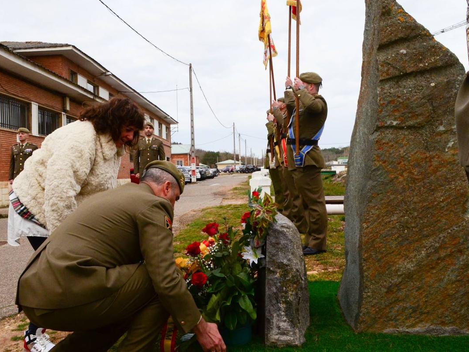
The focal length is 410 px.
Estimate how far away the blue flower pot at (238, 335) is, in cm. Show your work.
Edge pixels: (222, 337), (252, 331)
True size ≈ 18.9 cm
Size in the image = √((252 − 222)² + (337 − 331)²) = 31 px
Distance = focal length × true size ÷ size in the image = 410 × 18.9 ÷ 31 = 250.0 cm
